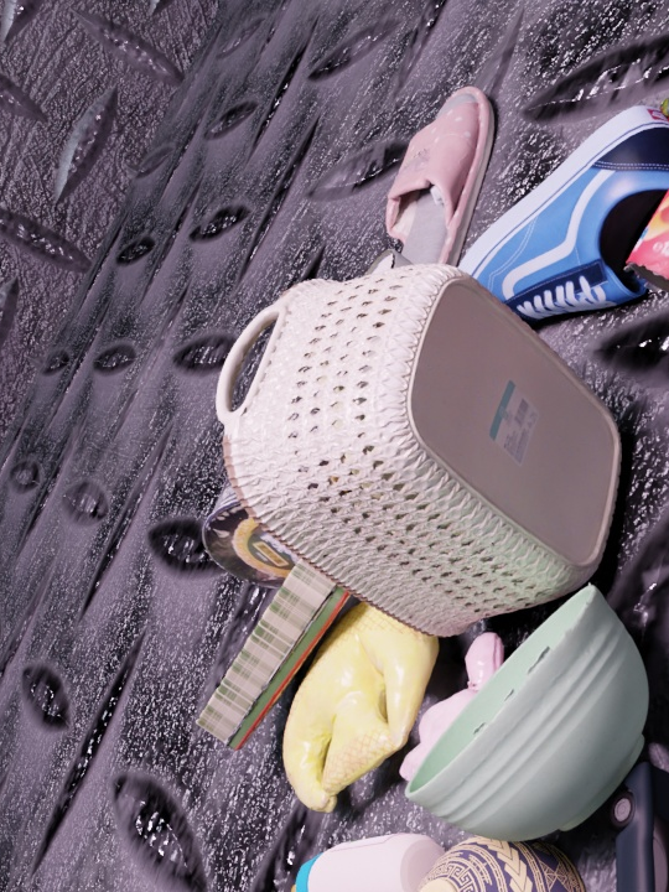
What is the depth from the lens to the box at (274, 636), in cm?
87.0
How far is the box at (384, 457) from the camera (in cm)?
87.0
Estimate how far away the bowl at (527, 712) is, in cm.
60.5
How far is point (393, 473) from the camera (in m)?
0.632
